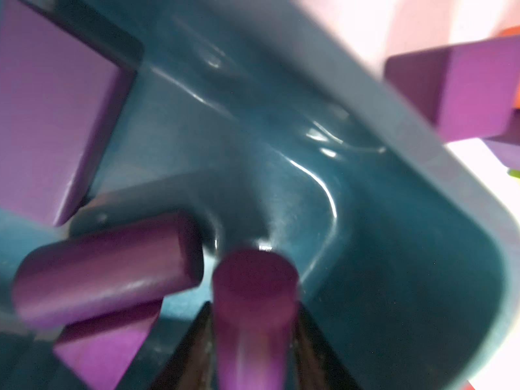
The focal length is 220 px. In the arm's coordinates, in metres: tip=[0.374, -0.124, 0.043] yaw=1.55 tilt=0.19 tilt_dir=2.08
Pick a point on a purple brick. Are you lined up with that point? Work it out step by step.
Purple brick: pixel (459, 82)
Where the gripper would land: (243, 270)
Gap right in the picture: about 0.065 m
Gap up in the picture: about 0.086 m
Picture right, in the arm's axes = (cos(yaw), sin(yaw)) = (cos(1.55), sin(1.55)) = (0.021, 1.000)
Picture up, in the arm's axes = (-sin(yaw), cos(yaw)) = (-1.000, 0.021)
Move = gap right * picture right + gap up * picture up = 0.065 * (0.021, 1.000) + 0.086 * (-1.000, 0.021) = (-0.085, 0.067) m
Target = tip + move = (0.374, -0.124) + (-0.085, 0.067) = (0.289, -0.057) m
Distance to move = sqrt((-0.085)^2 + 0.067^2) = 0.108 m
Lined up (within 0.02 m)? 0.108 >= 0.02, so no
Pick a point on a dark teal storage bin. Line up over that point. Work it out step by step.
Dark teal storage bin: pixel (260, 136)
Where the gripper would land: (243, 270)
Gap right in the picture: about 0.008 m
Gap up in the picture: about 0.068 m
Picture right, in the arm's axes = (cos(yaw), sin(yaw)) = (cos(1.55), sin(1.55)) = (0.021, 1.000)
Picture up, in the arm's axes = (-sin(yaw), cos(yaw)) = (-1.000, 0.021)
Move = gap right * picture right + gap up * picture up = 0.008 * (0.021, 1.000) + 0.068 * (-1.000, 0.021) = (-0.068, 0.009) m
Target = tip + move = (0.374, -0.124) + (-0.068, 0.009) = (0.306, -0.115) m
Distance to move = sqrt((-0.068)^2 + 0.009^2) = 0.069 m
Lined up before moving (within 0.02 m)? 0.069 >= 0.02, so no
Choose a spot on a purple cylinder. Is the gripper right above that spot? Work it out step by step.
Purple cylinder: pixel (86, 277)
Where the gripper would land: (243, 270)
Gap right in the picture: about -0.059 m
Gap up in the picture: about 0.028 m, after correcting for the viewing angle (in raw pixels, the point is below the landing spot)
Picture right, in the arm's axes = (cos(yaw), sin(yaw)) = (cos(1.55), sin(1.55)) = (0.021, 1.000)
Picture up, in the arm's axes = (-sin(yaw), cos(yaw)) = (-1.000, 0.021)
Move = gap right * picture right + gap up * picture up = -0.059 * (0.021, 1.000) + 0.028 * (-1.000, 0.021) = (-0.029, -0.058) m
Target = tip + move = (0.374, -0.124) + (-0.029, -0.058) = (0.345, -0.182) m
Distance to move = sqrt((-0.029)^2 + (-0.058)^2) = 0.065 m
Lined up (within 0.02 m)? 0.065 >= 0.02, so no
